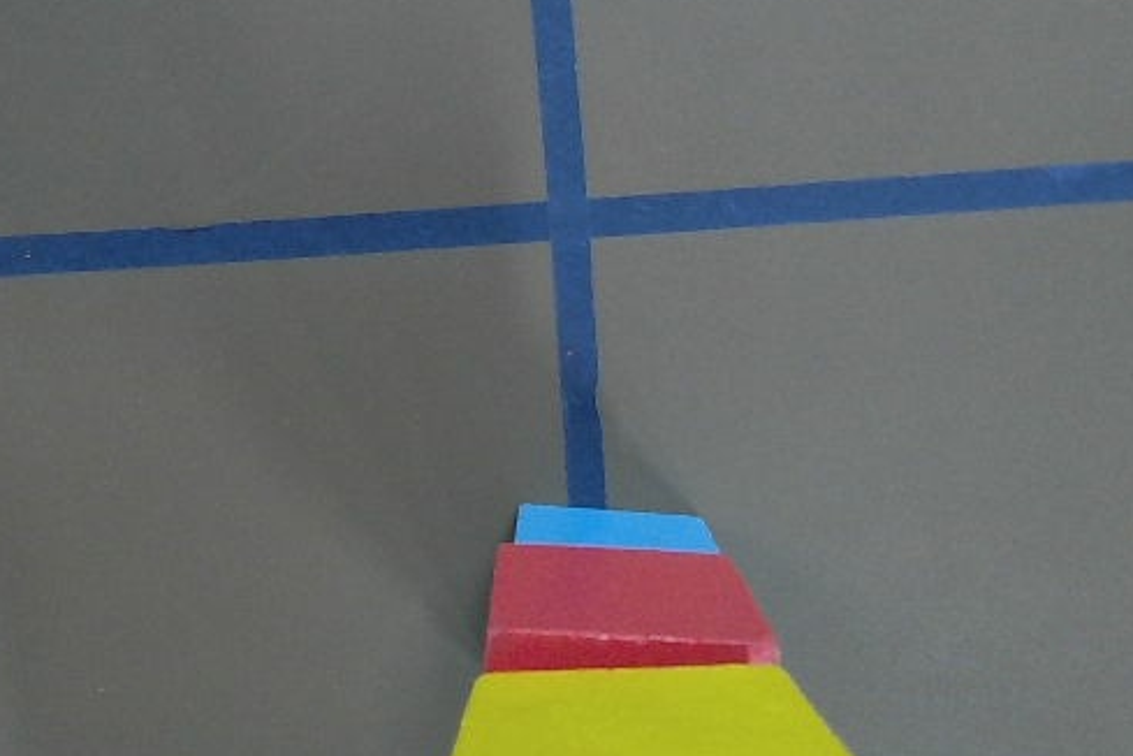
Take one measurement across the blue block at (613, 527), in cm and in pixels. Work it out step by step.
Actual span: about 4.6 cm
Opposite edges: (518, 523), (710, 533)
Span in the image = sqrt((710 - 518)^2 + (533 - 523)^2) = 192 px
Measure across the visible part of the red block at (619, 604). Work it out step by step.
Actual span: about 5.0 cm
Opposite edges: (492, 608), (754, 600)
Span in the image = sqrt((754 - 492)^2 + (608 - 600)^2) = 262 px
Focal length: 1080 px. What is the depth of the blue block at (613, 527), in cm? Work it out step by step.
Distance = focal length * actual span / span in the image = 1080 * 4.6 / 192 = 25.9 cm
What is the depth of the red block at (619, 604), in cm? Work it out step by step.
Distance = focal length * actual span / span in the image = 1080 * 5.0 / 262 = 20.6 cm
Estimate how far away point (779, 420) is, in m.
0.276
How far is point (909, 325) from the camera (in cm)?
27.4
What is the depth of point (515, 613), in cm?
19.0
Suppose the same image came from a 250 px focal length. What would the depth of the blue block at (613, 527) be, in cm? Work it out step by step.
Distance = focal length * actual span / span in the image = 250 * 4.6 / 192 = 6.0 cm
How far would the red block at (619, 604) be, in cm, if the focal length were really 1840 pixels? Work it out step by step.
Distance = focal length * actual span / span in the image = 1840 * 5.0 / 262 = 35.1 cm
